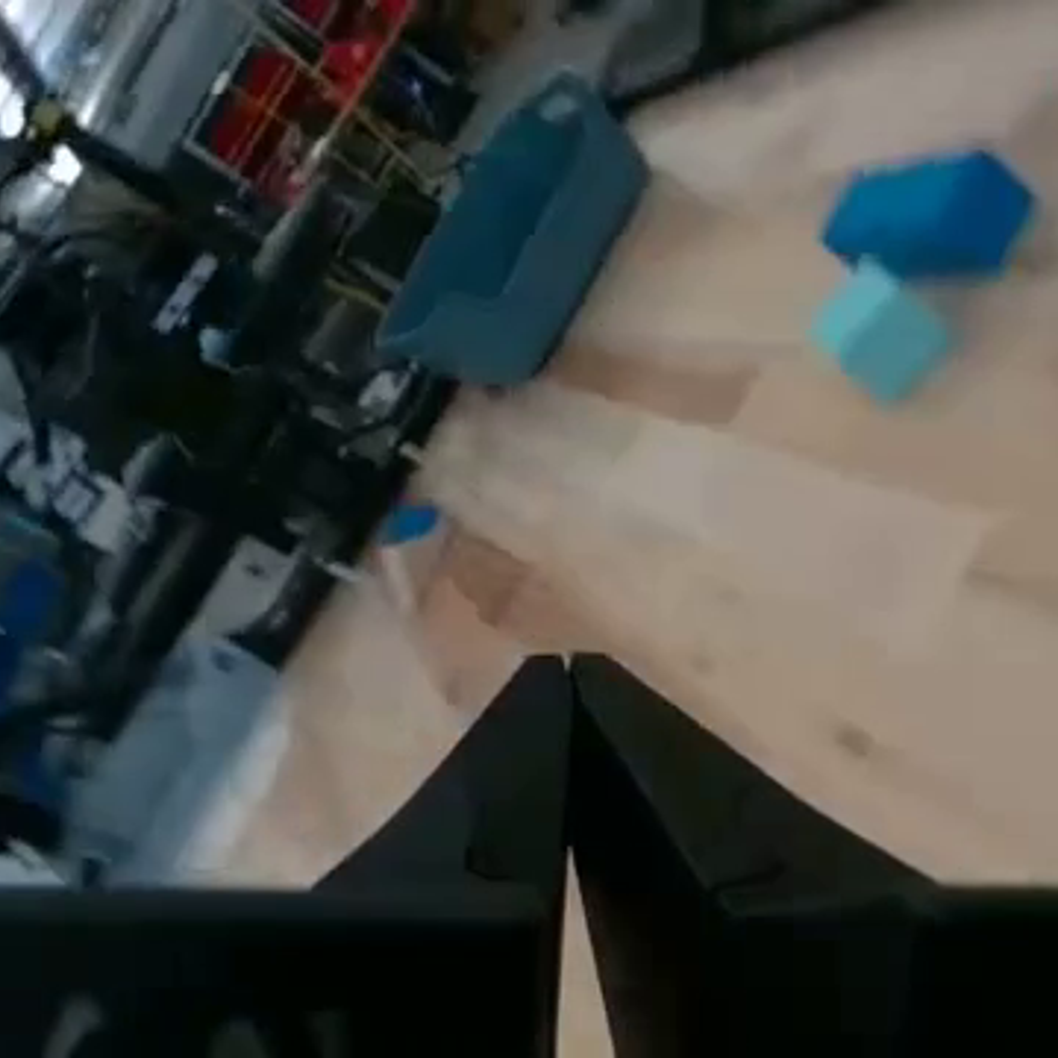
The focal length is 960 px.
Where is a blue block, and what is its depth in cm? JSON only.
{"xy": [930, 216], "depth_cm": 30.0}
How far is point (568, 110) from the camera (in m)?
0.66
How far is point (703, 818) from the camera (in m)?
0.07
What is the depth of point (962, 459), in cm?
27.3
